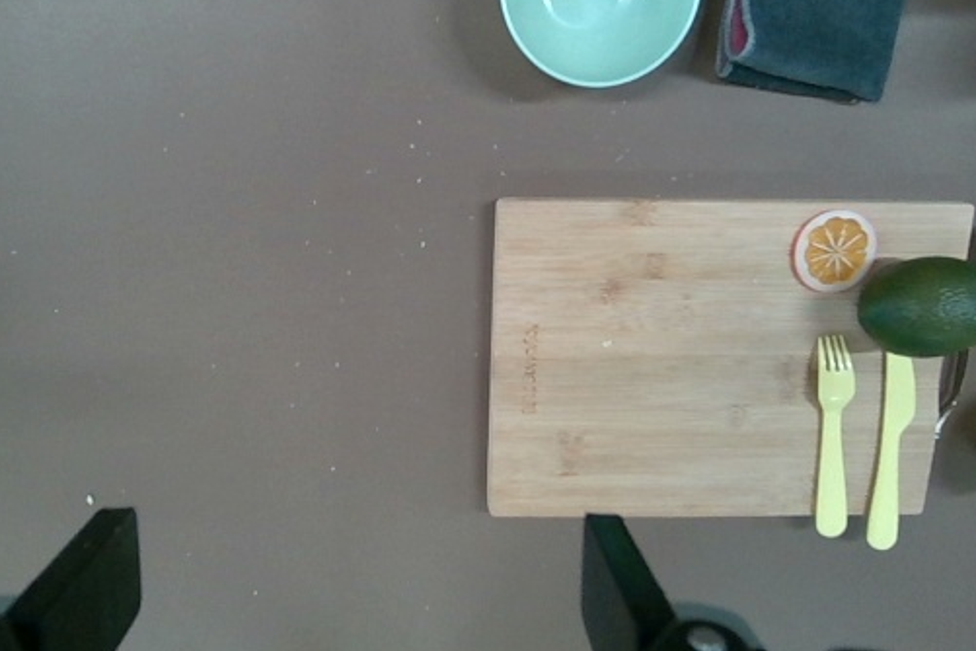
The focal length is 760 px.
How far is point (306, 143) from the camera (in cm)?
51.5
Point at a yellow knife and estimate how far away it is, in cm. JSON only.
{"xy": [900, 371], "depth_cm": 53.2}
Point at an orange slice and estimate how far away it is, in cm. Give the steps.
Position in the image: (834, 244)
Edges: (793, 251), (875, 251)
Apparent size = 875 - 793 = 82 px
Actual size ~ 5.6 cm
Depth = focal length * actual size / apparent size = 760 * 5.6 / 82 = 51.9 cm
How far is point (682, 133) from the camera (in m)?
0.514
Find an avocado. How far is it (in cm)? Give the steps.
Position in the image: (926, 306)
Edges: (932, 256), (932, 355)
Apparent size = 355 - 256 = 99 px
Actual size ~ 6.4 cm
Depth = focal length * actual size / apparent size = 760 * 6.4 / 99 = 49.1 cm
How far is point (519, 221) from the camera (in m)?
0.513
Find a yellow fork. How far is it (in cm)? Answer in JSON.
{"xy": [834, 381], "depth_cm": 52.6}
